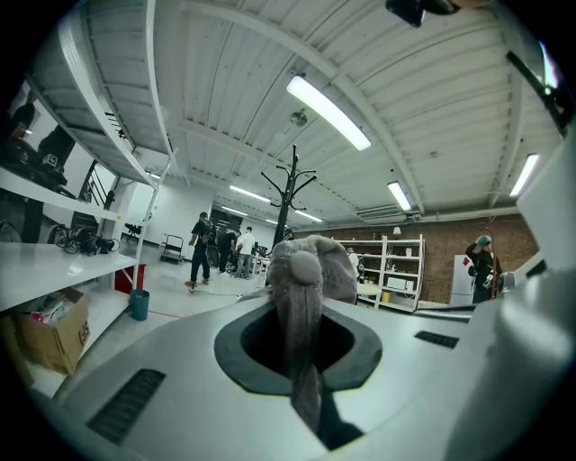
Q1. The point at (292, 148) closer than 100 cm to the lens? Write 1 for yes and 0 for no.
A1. 0

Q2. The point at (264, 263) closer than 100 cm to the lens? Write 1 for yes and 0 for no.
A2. 0

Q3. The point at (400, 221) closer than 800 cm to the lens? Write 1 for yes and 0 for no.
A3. 1

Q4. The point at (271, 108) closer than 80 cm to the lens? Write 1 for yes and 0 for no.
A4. 0

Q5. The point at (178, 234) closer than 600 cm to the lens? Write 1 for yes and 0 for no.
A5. 1

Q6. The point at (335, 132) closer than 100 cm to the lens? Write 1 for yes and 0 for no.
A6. 0

